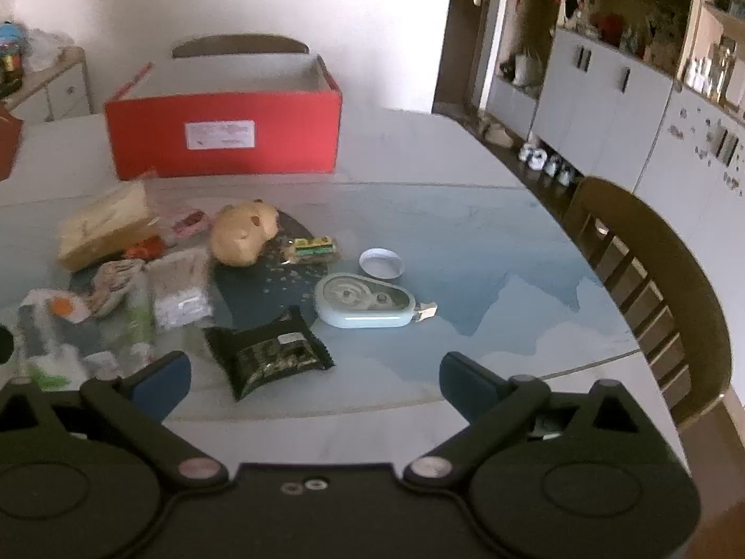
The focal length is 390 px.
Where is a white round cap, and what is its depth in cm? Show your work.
Position in the image: (381, 264)
Edges: (359, 257), (404, 270)
Size in the image = √((404 − 359)² + (270 − 257)²) = 47 px
Physical size ≈ 4.2 cm
Depth = focal length × physical size ÷ size in the image = 390 × 4.2 ÷ 47 = 34.9 cm
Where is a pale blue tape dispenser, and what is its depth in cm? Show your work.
Position in the image: (365, 300)
Edges: (315, 300), (415, 300)
Size in the image = 415 − 315 = 100 px
Physical size ≈ 8.2 cm
Depth = focal length × physical size ÷ size in the image = 390 × 8.2 ÷ 100 = 32.0 cm
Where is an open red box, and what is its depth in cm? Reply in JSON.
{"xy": [226, 135], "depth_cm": 43.6}
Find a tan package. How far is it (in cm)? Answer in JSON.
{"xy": [106, 223], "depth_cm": 33.1}
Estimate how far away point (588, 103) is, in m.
1.778
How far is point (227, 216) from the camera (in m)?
0.333
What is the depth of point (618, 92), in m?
1.520
